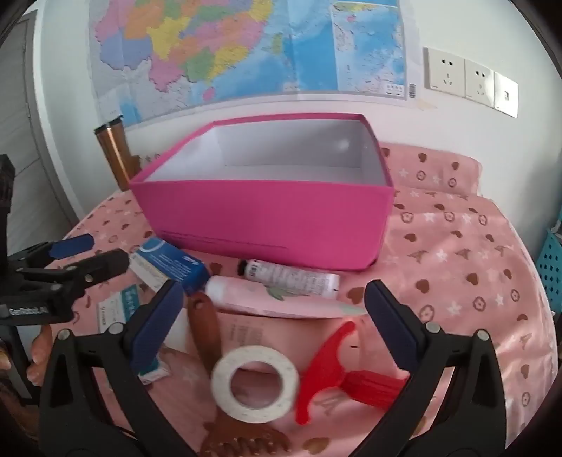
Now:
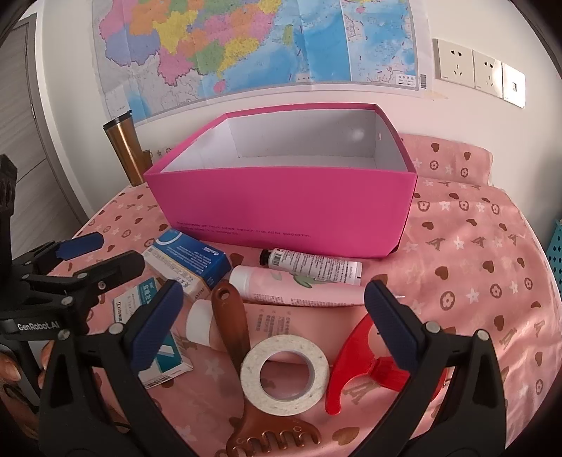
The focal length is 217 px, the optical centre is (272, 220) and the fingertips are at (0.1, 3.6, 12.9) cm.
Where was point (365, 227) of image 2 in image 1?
[341, 240]
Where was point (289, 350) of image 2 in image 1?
[259, 360]
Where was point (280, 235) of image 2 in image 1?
[259, 246]
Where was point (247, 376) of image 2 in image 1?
[218, 383]
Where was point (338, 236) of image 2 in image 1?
[314, 248]
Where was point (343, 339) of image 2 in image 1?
[314, 351]
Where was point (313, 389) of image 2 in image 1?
[282, 399]
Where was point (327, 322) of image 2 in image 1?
[299, 334]
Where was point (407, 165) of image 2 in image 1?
[386, 178]
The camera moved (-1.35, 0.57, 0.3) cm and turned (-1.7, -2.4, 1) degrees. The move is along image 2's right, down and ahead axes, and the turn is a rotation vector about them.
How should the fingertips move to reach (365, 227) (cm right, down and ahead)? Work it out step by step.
In image 1: (341, 240)
Lens distortion: too large to triangulate
Depth ≈ 18.5 cm
Right of the camera ≈ 8.4 cm
Down from the camera ≈ 0.6 cm
From the fingertips = (right, down, depth) - fingertips = (8.4, 0.6, 18.5) - (0.1, 3.6, 12.9) = (8.3, -3.0, 5.6) cm
Between the fingers? no
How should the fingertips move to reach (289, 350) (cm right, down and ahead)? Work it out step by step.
In image 1: (259, 360)
Lens distortion: too large to triangulate
Depth ≈ 12.8 cm
Right of the camera ≈ 1.1 cm
Down from the camera ≈ 8.8 cm
From the fingertips = (right, down, depth) - fingertips = (1.1, 8.8, 12.8) - (0.1, 3.6, 12.9) = (1.0, 5.2, -0.1) cm
Between the fingers? no
